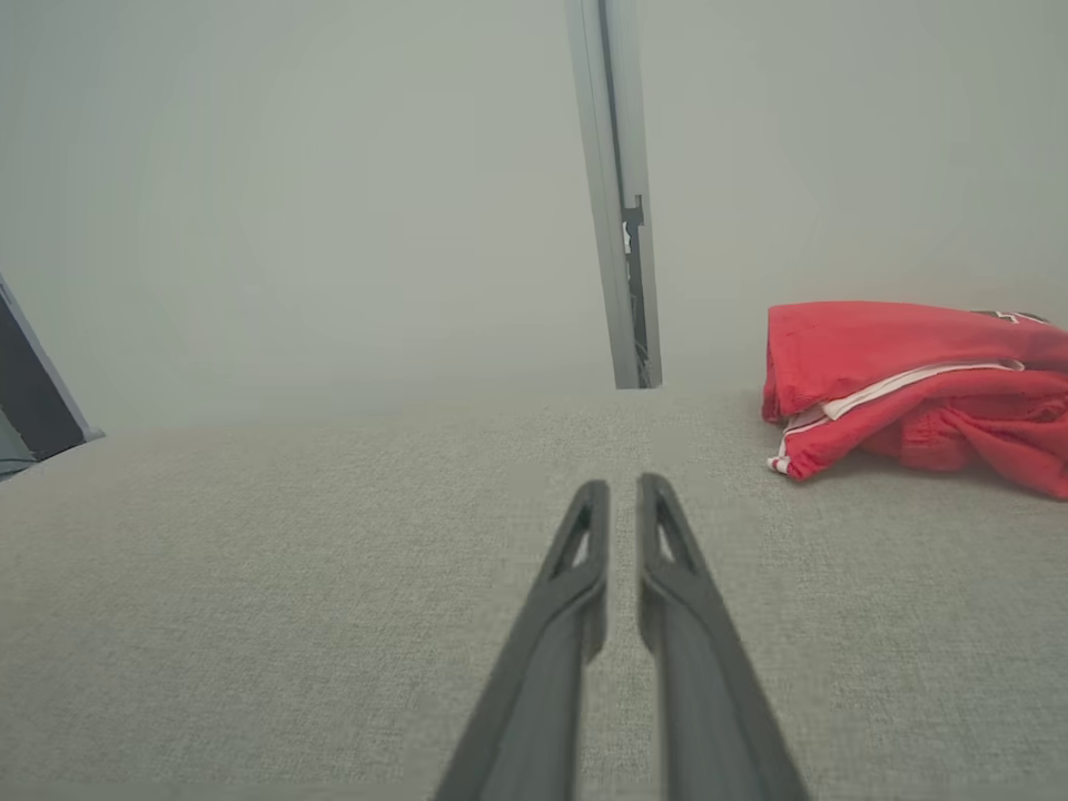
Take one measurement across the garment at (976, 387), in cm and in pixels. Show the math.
Real span ~ 9.1 cm
Opposite edges: (970, 466), (982, 312)
Span in the image = sqrt((982 - 970)**2 + (466 - 312)**2) = 154 px
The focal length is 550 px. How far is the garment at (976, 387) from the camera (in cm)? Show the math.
Distance from the camera = focal length * real span / span in the image = 550 * 9.1 / 154 = 32.5 cm
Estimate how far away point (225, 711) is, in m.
0.239
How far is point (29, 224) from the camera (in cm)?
75.3
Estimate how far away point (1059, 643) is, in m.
0.215
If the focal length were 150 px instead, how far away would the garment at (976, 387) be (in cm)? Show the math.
Distance from the camera = focal length * real span / span in the image = 150 * 9.1 / 154 = 8.9 cm
